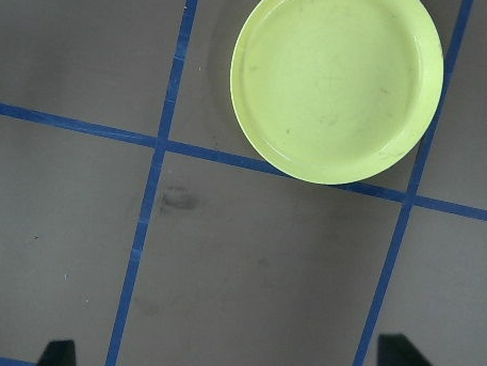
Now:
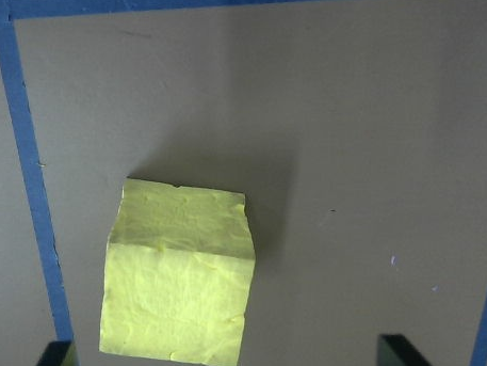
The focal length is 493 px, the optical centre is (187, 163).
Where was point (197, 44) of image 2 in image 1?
out of view
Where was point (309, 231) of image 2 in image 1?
[21, 246]
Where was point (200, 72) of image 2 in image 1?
out of view
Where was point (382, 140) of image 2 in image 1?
[66, 202]
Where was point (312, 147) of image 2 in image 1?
[30, 197]
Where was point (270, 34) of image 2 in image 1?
[17, 133]
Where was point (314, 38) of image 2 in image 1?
[39, 141]
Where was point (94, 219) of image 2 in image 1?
out of view
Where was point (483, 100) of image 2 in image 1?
[117, 194]
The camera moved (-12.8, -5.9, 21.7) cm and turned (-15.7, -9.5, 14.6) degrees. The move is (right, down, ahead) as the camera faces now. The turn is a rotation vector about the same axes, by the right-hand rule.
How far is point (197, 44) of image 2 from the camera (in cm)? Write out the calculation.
In image 1: out of view, so can't triangulate
Depth by eye ≈ 21.3 cm
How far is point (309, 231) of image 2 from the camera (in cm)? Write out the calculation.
In image 1: (21, 246)
Lens distortion: small
With the camera's turn undone = (21, 246) rotated by (15.7, 9.5, -14.6) degrees = (117, 138)
Disparity in x = 117 − 309 = -192 px
Pixels from centre = 117 − 187 = -70 px
Depth = (focal length × move right − pixels from centre × move ahead) / disparity = (493 × (-12.8) − (-70) × 21.7) / (-192) = (-6310.4 − (-1519)) / (-192) = -4791.4 / (-192) = 25.0 cm
